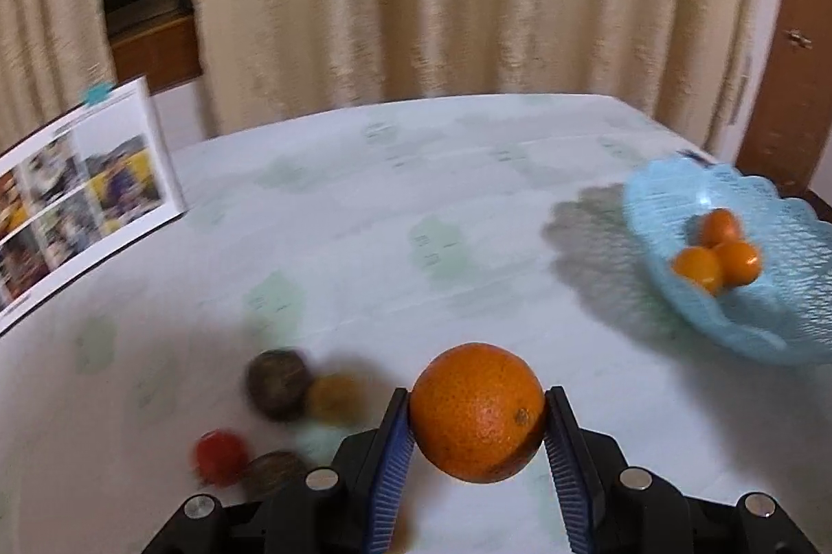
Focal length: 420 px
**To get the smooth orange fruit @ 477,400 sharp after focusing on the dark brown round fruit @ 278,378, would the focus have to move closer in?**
yes

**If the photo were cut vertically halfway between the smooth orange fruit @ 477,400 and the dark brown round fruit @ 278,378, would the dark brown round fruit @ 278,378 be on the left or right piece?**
left

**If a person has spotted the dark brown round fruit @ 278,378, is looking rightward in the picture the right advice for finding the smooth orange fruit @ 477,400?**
yes

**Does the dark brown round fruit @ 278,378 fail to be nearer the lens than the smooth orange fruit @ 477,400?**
yes

